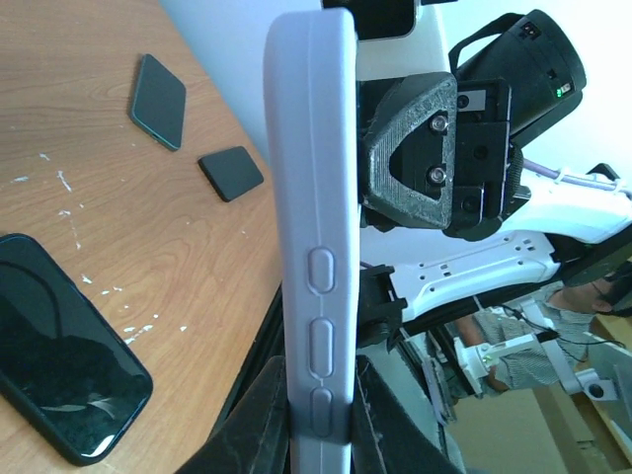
- additional distance the surface at [436, 379] beyond the surface at [53, 221] (cm): 69.1
- range the surface at [177, 93] to the phone case located at [314, 198] (cm): 55.6
- direct distance the surface at [359, 54]–the surface at [551, 197] (cm): 24.9
- the surface at [551, 197] minus the phone case located at [314, 198] depth (cm): 27.8
- real distance the surface at [504, 84] to the surface at [53, 221] (cm): 32.0
- sensor-to-surface at [177, 93] distance (cm): 54.2
- camera-to-surface at [359, 54] distance (cm): 18.2
